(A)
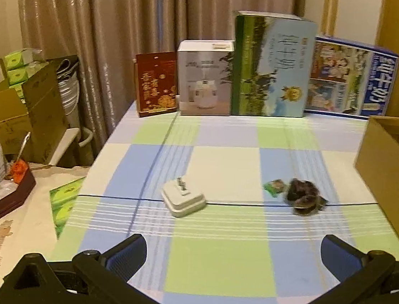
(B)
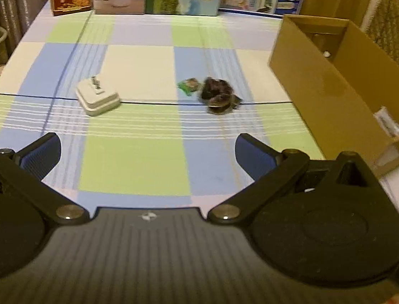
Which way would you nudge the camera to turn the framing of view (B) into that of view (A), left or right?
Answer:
left
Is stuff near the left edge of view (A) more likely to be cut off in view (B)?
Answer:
yes
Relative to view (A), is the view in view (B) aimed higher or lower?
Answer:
lower
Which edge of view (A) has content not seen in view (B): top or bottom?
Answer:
top
